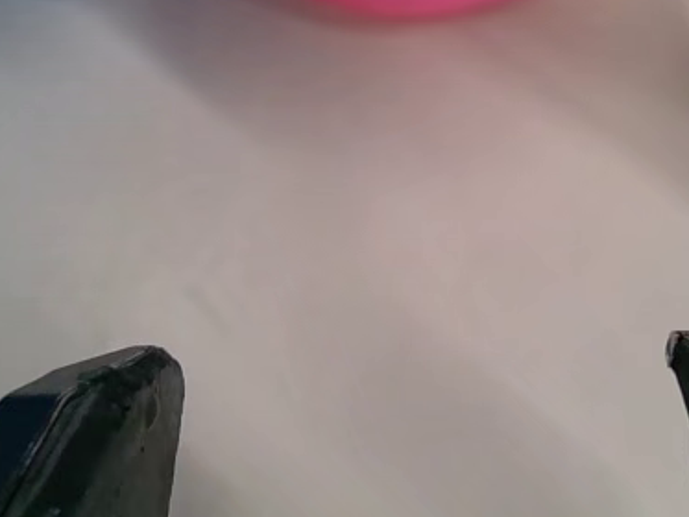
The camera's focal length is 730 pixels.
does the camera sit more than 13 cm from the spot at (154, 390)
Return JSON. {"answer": false}
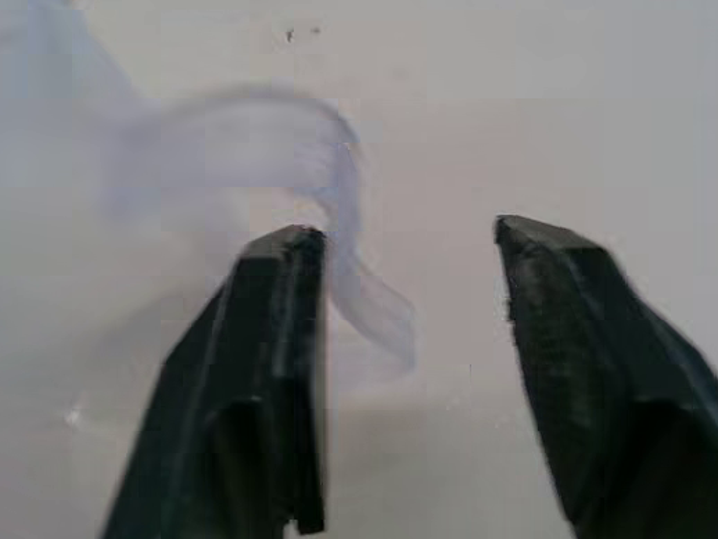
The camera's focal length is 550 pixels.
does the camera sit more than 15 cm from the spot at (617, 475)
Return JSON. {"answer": false}
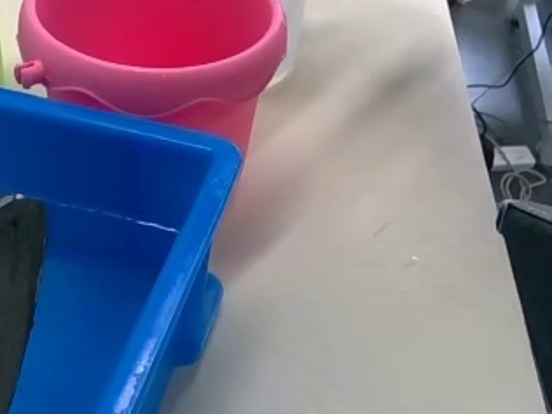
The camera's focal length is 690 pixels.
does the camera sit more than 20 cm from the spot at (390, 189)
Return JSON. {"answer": true}
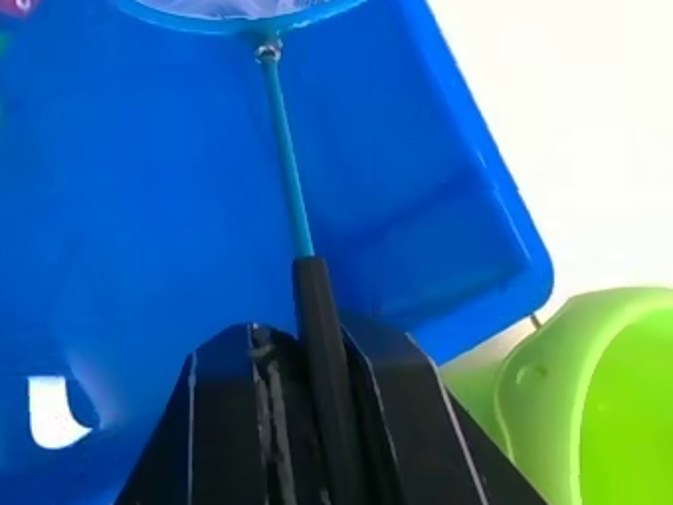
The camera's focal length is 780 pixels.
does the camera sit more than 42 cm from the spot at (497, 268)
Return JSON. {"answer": false}
